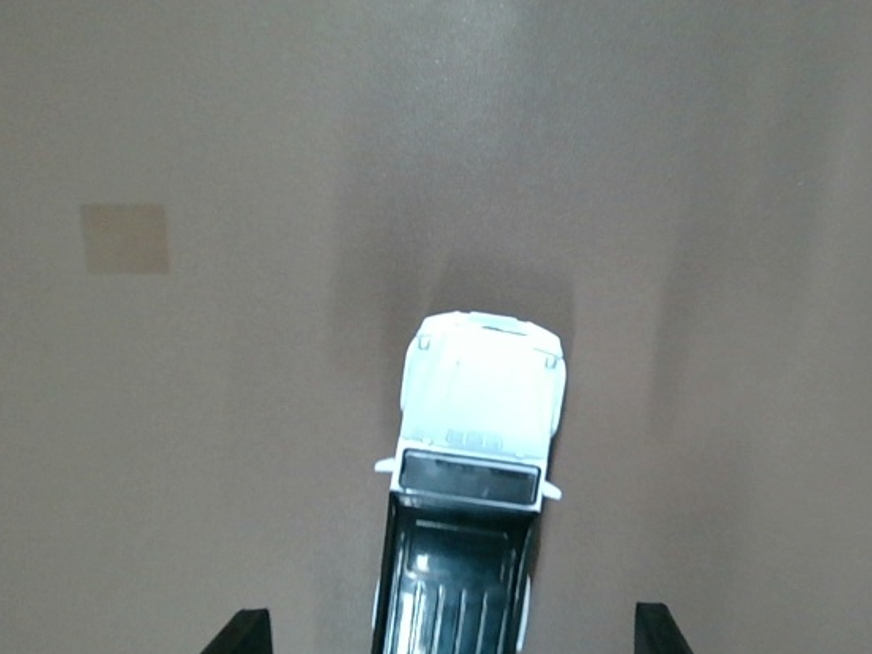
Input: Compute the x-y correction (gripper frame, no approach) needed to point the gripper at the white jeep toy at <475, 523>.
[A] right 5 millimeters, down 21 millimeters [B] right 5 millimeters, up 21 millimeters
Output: [B] right 5 millimeters, up 21 millimeters
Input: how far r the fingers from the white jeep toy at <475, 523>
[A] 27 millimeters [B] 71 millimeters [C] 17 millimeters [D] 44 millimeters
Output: [A] 27 millimeters
